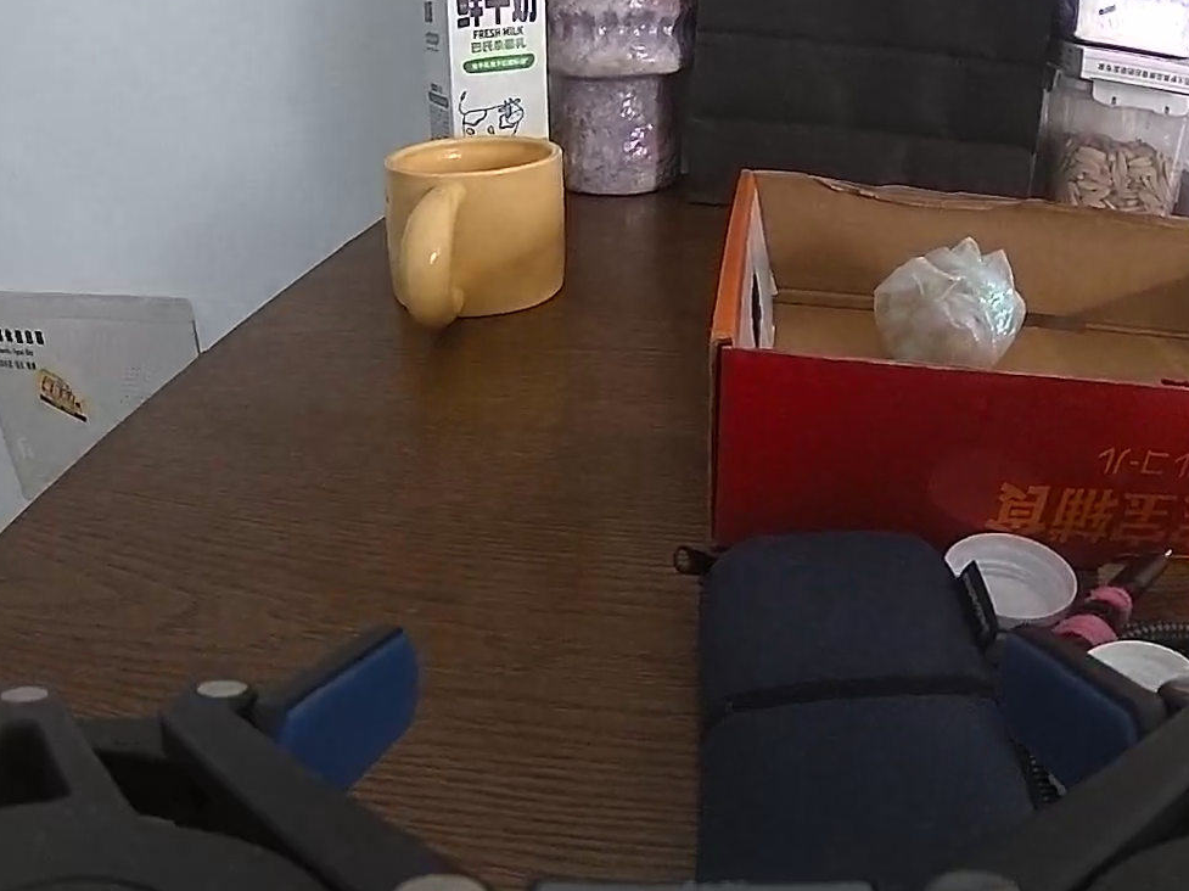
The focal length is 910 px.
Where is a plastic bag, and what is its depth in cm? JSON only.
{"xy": [947, 308], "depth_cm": 38.2}
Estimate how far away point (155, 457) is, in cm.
32.2
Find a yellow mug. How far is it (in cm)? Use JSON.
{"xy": [474, 209], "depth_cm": 42.3}
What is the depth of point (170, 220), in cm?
83.6
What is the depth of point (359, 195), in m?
0.805
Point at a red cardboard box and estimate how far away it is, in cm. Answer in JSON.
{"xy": [1089, 446], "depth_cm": 25.4}
